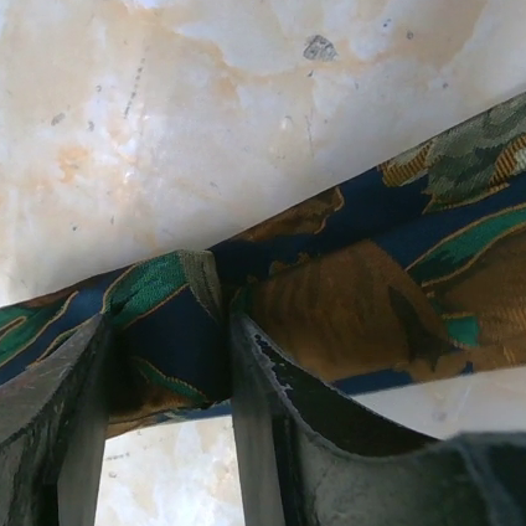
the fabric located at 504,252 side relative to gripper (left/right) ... Right
